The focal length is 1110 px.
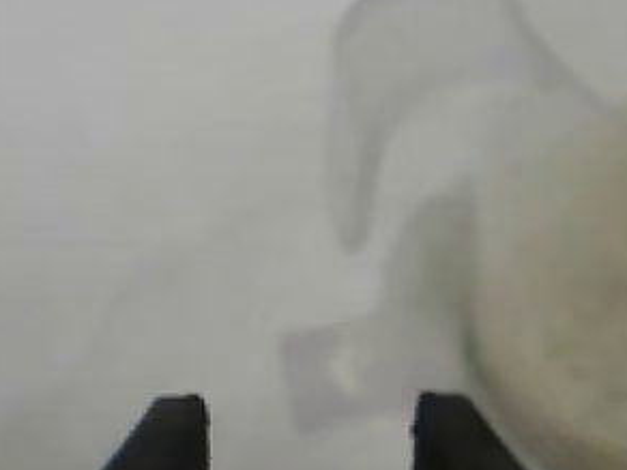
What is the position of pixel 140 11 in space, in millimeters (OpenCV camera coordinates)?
(-39, -51, 251)

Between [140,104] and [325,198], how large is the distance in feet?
0.15

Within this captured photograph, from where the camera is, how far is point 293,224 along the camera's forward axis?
211 millimetres

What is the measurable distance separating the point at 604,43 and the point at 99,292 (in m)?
0.11

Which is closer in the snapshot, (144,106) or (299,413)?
(299,413)

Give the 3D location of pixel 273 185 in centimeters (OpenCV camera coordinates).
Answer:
(-0.8, -1.0, 21.8)

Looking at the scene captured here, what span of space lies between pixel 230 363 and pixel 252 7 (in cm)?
9.4

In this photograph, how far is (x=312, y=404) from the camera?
187mm

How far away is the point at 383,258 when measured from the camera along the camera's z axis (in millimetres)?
206

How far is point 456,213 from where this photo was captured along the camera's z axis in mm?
211

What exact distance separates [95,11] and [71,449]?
0.363ft

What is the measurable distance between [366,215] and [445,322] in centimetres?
2.8

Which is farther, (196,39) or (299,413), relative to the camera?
(196,39)

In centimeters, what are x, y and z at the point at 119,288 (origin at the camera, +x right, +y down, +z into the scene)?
(-3.6, 1.0, 20.4)

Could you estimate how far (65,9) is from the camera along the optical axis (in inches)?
9.92

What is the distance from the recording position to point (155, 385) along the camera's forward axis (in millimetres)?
191

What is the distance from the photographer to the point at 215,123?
0.23 meters

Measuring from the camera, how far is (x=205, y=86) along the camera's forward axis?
0.773ft

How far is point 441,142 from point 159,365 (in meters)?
0.07

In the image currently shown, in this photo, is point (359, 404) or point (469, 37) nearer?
point (359, 404)

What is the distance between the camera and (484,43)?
23.9 cm
